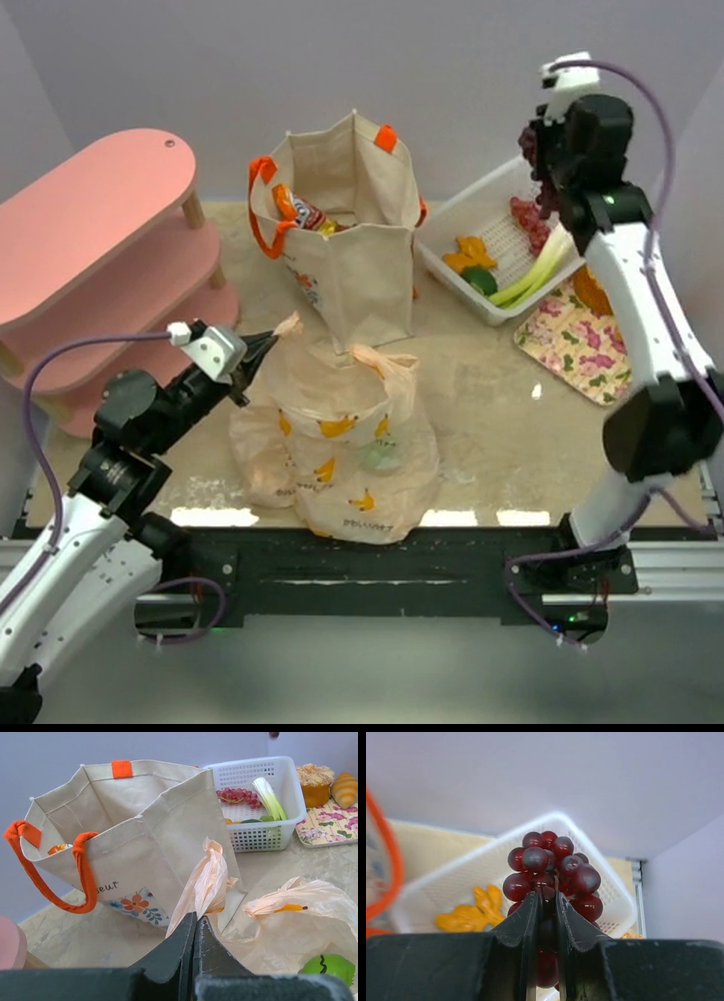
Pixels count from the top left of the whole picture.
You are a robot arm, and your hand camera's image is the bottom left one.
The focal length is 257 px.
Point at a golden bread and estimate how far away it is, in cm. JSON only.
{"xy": [347, 787], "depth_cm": 67.1}
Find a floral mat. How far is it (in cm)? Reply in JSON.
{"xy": [352, 823], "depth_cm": 62.7}
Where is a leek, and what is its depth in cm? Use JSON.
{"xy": [270, 796], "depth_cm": 69.1}
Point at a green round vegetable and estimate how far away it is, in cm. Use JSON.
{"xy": [327, 968], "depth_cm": 32.3}
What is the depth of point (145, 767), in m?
0.493
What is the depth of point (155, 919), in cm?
42.6
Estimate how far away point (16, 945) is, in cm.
28.5
